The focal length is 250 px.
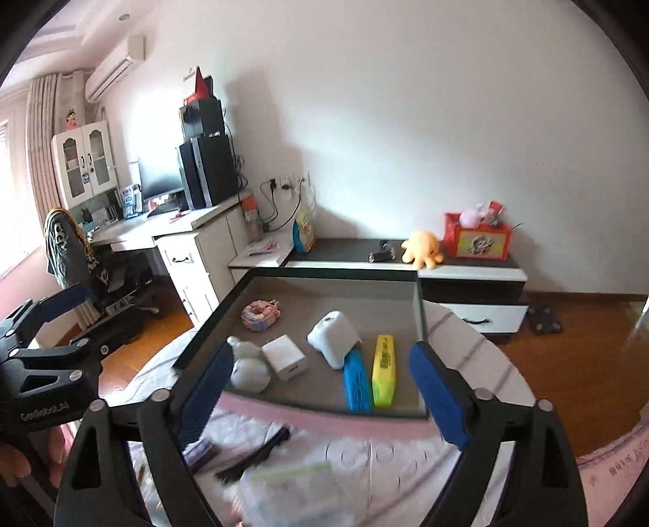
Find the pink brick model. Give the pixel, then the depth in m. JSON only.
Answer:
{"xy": [261, 315], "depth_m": 0.361}

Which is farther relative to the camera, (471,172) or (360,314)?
(471,172)

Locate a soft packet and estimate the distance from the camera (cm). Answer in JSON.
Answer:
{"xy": [292, 490], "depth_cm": 15.0}

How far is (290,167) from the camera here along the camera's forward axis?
1.283m

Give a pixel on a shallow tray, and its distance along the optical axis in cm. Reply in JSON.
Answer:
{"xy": [420, 308], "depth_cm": 30.7}

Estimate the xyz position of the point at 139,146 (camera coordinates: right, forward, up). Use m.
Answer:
(-1.440, 1.405, 1.045)

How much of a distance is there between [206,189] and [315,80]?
2.628ft

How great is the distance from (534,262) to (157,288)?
3.018 metres

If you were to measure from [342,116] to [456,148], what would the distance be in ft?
1.988

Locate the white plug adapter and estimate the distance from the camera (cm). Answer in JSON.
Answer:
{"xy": [334, 338], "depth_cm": 28.3}

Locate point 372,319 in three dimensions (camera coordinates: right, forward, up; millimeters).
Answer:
(78, 364, -62)

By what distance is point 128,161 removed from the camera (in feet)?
4.929

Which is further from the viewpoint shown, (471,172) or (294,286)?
(471,172)

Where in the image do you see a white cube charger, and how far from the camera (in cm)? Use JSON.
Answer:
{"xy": [284, 356], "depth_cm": 29.0}

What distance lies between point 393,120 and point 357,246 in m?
0.696

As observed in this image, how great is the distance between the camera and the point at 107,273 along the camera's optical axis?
1272 millimetres

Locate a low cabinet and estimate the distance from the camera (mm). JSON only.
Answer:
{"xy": [470, 279], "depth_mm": 966}

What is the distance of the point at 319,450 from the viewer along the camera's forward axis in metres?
0.207

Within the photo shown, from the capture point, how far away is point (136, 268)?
1.465 metres

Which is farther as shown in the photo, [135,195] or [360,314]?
[135,195]

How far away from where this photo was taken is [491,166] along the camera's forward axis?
0.991m

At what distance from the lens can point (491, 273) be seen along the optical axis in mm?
956

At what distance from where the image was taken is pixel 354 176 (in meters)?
1.233
